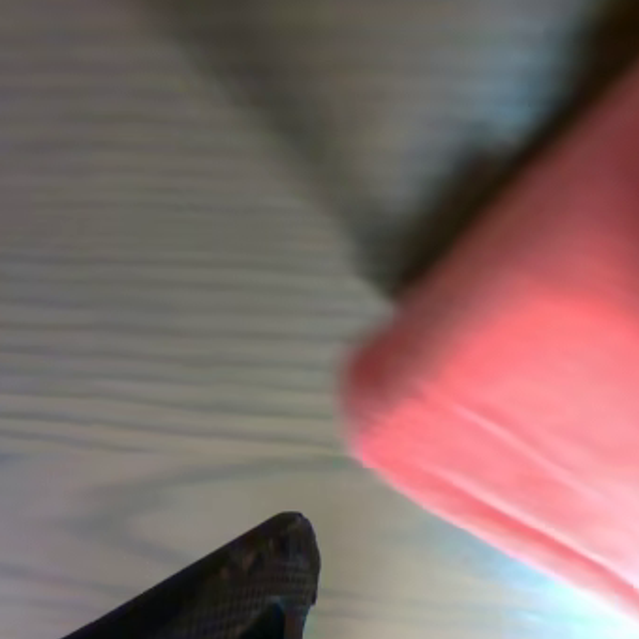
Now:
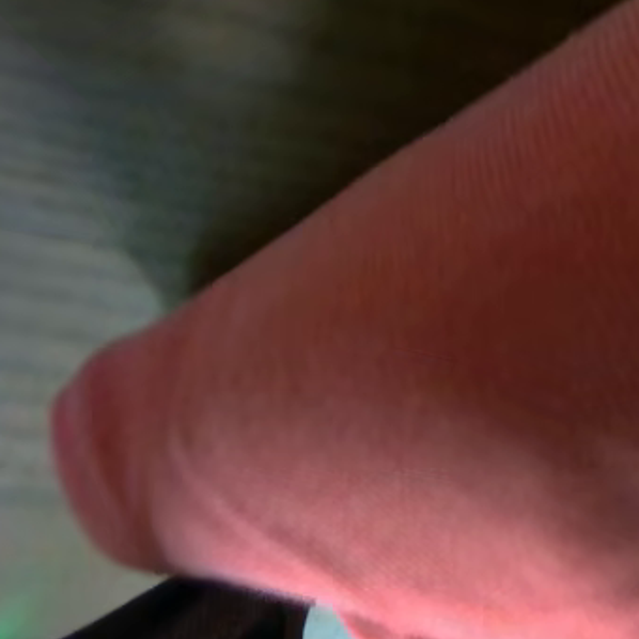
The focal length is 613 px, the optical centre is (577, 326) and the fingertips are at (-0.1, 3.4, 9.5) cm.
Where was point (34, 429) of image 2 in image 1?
[287, 407]
